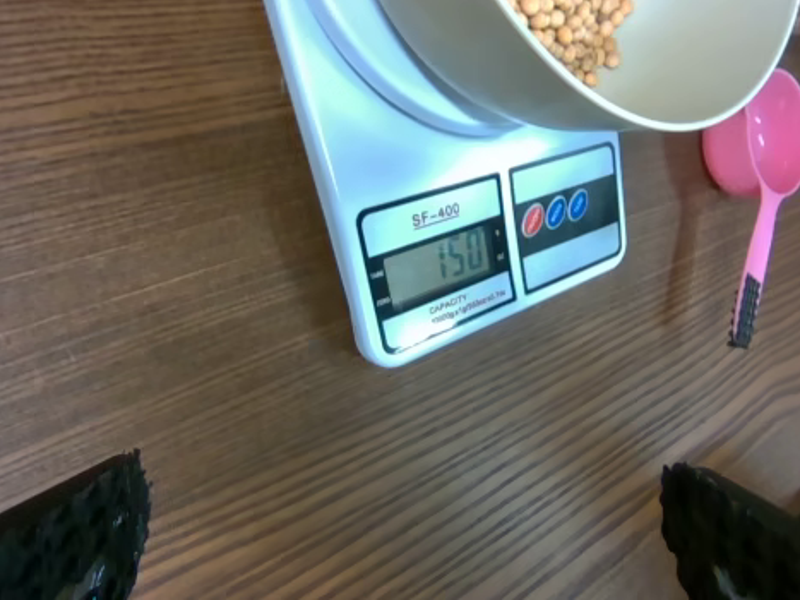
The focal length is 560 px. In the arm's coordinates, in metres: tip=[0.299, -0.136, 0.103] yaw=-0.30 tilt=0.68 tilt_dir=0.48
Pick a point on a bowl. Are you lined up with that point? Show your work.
Bowl: at (704, 31)
Where the gripper would land, going straight down: (252, 386)
Offset right in the picture ≈ 0.144 m
Offset up in the picture ≈ 0.130 m
Picture right, in the arm's axes = (cos(yaw), sin(yaw)) = (cos(-0.30), sin(-0.30)) = (0.955, -0.296)
Picture up, in the arm's axes = (-sin(yaw), cos(yaw)) = (0.296, 0.955)
Move = offset right × picture right + offset up × picture up = 0.144 × (0.955, -0.296) + 0.130 × (0.296, 0.955) = (0.176, 0.082) m
Goal = tip + move = (0.299, -0.136) + (0.176, 0.082) = (0.475, -0.054) m
Length of the move = √(0.176² + 0.082²) = 0.194 m
Lined up (within 0.02 m)? 0.194 ≥ 0.02, so no
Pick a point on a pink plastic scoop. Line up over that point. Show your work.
Pink plastic scoop: at (758, 146)
Where the gripper would land, going straight down: (252, 386)
Offset right in the picture ≈ 0.290 m
Offset up in the picture ≈ 0.122 m
Picture right, in the arm's axes = (cos(yaw), sin(yaw)) = (cos(-0.30), sin(-0.30)) = (0.955, -0.296)
Picture up, in the arm's axes = (-sin(yaw), cos(yaw)) = (0.296, 0.955)
Move = offset right × picture right + offset up × picture up = 0.290 × (0.955, -0.296) + 0.122 × (0.296, 0.955) = (0.313, 0.031) m
Goal = tip + move = (0.299, -0.136) + (0.313, 0.031) = (0.612, -0.105) m
Length of the move = √(0.313² + 0.031²) = 0.315 m
Lined up before moving (within 0.02 m)? 0.315 ≥ 0.02, so no
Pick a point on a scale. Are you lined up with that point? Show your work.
Scale: at (473, 198)
Where the gripper would land, going straight down: (252, 386)
Offset right in the picture ≈ 0.079 m
Offset up in the picture ≈ 0.072 m
Picture right, in the arm's axes = (cos(yaw), sin(yaw)) = (cos(-0.30), sin(-0.30)) = (0.955, -0.296)
Picture up, in the arm's axes = (-sin(yaw), cos(yaw)) = (0.296, 0.955)
Move = offset right × picture right + offset up × picture up = 0.079 × (0.955, -0.296) + 0.072 × (0.296, 0.955) = (0.097, 0.045) m
Goal = tip + move = (0.299, -0.136) + (0.097, 0.045) = (0.396, -0.091) m
Length of the move = √(0.097² + 0.045²) = 0.107 m
Lined up (within 0.02 m)? 0.107 ≥ 0.02, so no
